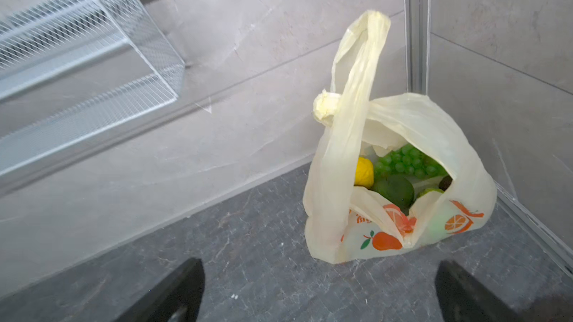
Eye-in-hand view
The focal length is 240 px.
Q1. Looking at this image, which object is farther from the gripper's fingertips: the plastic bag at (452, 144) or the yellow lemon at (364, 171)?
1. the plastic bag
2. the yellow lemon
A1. 2

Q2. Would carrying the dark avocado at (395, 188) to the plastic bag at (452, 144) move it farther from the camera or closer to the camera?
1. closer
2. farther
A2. 1

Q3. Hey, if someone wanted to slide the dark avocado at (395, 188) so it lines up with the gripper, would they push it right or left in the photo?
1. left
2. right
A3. 1

